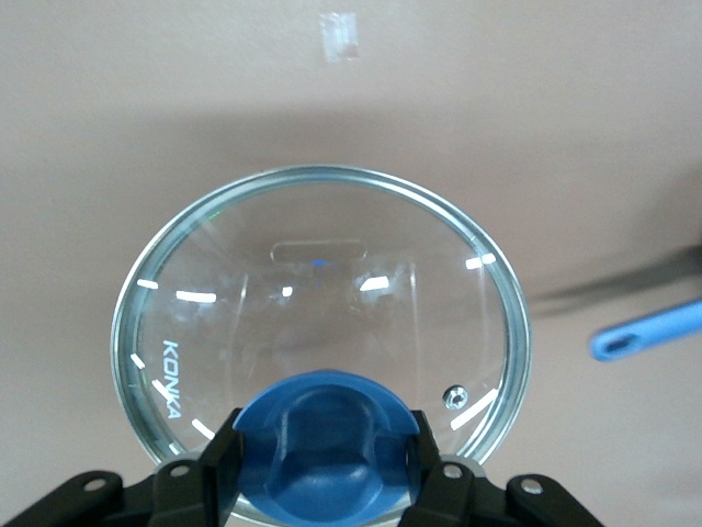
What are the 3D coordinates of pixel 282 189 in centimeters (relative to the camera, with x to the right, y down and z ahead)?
(-5.5, -6.1, 32.7)

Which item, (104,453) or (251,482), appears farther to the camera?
(104,453)

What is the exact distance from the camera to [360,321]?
34.7 centimetres

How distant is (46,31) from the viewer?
11.06 inches

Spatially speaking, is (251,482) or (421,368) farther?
(421,368)

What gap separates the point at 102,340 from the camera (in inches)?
15.47

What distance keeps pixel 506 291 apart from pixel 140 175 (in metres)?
0.284

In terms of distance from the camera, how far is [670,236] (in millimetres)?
411

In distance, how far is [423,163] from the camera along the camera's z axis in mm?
351

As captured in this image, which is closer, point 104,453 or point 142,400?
point 142,400

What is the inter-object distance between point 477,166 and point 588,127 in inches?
3.86

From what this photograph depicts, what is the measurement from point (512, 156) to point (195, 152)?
0.258 metres

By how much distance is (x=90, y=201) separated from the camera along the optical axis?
13.15 inches

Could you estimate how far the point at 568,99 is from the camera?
1.120 ft

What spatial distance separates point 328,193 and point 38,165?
0.219 m

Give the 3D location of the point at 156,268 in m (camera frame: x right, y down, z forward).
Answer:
(-0.089, 0.000, 0.191)

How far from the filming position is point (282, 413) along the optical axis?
149 mm

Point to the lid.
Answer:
[330, 298]
